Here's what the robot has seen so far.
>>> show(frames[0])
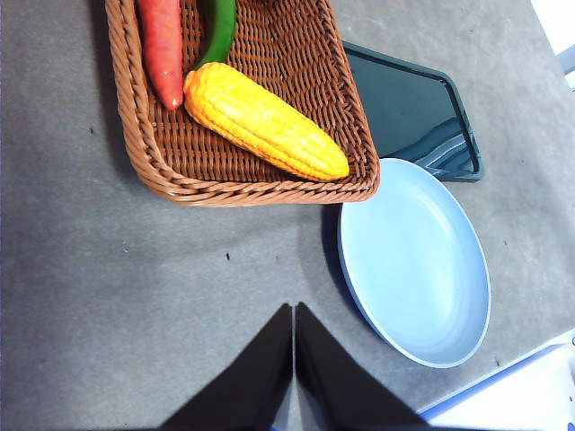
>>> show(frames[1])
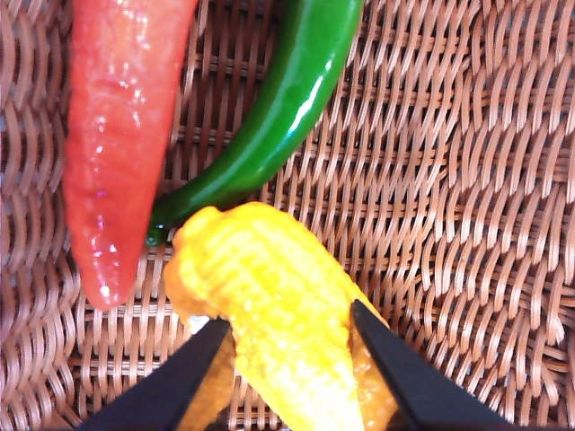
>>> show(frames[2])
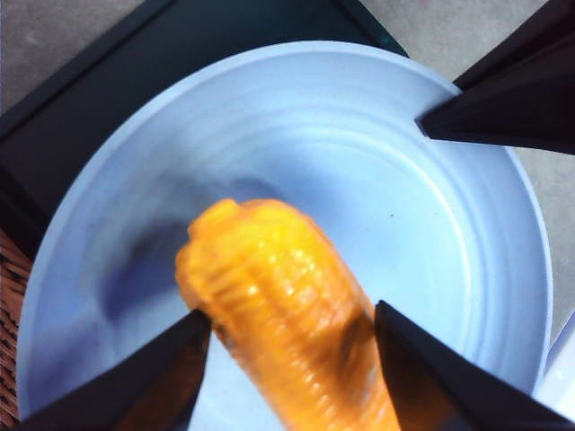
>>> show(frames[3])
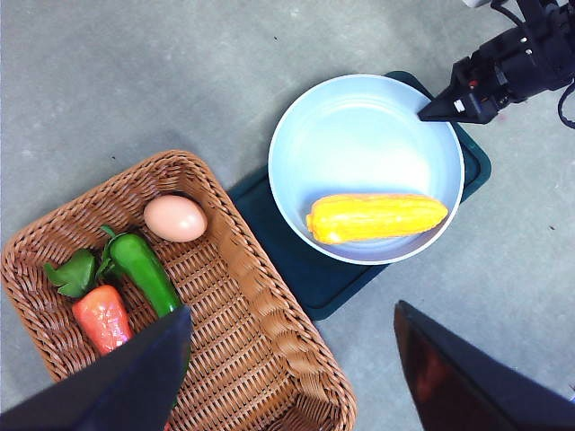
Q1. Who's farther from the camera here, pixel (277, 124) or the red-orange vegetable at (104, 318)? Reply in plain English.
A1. Out of pixel (277, 124) and the red-orange vegetable at (104, 318), the one further from the camera is pixel (277, 124).

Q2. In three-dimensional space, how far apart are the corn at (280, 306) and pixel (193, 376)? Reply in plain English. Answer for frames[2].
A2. Between the corn at (280, 306) and pixel (193, 376), the distance is 3 centimeters.

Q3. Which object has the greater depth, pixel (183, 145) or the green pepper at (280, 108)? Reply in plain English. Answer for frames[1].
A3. Seen from the camera, of pixel (183, 145) and the green pepper at (280, 108) the further one is pixel (183, 145).

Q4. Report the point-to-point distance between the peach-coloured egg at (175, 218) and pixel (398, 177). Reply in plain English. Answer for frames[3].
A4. The vector from the peach-coloured egg at (175, 218) to pixel (398, 177) has a length of 24 centimeters.

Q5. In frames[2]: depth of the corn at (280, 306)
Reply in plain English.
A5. Along the camera's viewing axis, the corn at (280, 306) is 11 centimeters out.

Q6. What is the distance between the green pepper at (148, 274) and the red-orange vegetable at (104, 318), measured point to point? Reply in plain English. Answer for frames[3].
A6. Going straight from the green pepper at (148, 274) to the red-orange vegetable at (104, 318) covers 5 centimeters.

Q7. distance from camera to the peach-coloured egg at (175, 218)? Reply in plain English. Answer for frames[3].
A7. Measured from the camera, the peach-coloured egg at (175, 218) is 38 centimeters away.

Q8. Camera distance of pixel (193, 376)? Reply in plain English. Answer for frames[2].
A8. As far as I can tell, pixel (193, 376) is 11 centimeters from the camera.

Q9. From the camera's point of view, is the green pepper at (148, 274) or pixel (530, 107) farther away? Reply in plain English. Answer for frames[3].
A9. Between pixel (530, 107) and the green pepper at (148, 274), the one lying at greater depth is pixel (530, 107).

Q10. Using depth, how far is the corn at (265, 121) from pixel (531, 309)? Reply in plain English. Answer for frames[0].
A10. A string stretched from the corn at (265, 121) to pixel (531, 309) would measure 42 centimeters.

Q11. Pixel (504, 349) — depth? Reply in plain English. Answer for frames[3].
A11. The estimated depth of pixel (504, 349) from the camera is 42 centimeters.

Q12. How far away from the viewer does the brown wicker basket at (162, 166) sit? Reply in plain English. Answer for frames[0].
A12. The brown wicker basket at (162, 166) sits 23 centimeters from the camera.

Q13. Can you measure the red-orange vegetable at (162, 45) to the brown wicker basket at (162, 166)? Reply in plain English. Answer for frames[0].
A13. In the real scene, the red-orange vegetable at (162, 45) and the brown wicker basket at (162, 166) are separated by 11 centimeters, point to point.

